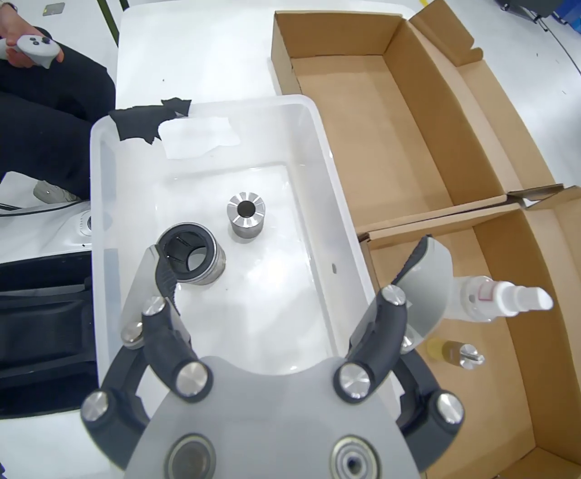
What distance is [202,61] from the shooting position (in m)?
0.33

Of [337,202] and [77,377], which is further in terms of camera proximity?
[77,377]

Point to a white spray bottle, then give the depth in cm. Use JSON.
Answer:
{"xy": [498, 298], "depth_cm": 14.7}

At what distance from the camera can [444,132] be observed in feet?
0.95

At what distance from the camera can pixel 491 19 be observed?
1599 millimetres

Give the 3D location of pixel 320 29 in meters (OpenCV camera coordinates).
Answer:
(0.057, -0.296, 0.302)

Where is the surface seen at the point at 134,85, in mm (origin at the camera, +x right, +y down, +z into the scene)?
(-214, -210, 302)

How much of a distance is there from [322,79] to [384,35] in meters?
0.13

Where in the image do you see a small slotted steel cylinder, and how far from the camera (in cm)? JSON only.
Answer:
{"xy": [247, 216], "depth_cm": 22.2}

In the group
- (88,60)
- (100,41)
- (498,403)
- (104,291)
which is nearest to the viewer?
(104,291)

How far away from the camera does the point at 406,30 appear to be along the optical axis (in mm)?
306

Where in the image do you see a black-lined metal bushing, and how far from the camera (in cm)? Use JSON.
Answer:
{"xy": [195, 256], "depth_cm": 24.6}

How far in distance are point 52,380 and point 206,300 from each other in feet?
1.78

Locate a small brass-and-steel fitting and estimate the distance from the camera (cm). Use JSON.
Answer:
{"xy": [459, 353], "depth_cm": 20.4}

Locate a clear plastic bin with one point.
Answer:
(326, 150)

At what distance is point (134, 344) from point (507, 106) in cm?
62.3

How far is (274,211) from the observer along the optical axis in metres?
0.27

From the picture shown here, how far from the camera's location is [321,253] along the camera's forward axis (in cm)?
24.1

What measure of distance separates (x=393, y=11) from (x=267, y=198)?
519 mm

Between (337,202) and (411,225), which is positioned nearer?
(337,202)

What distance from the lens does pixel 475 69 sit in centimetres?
39.1

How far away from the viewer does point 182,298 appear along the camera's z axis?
234mm

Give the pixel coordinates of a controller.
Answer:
(31, 48)
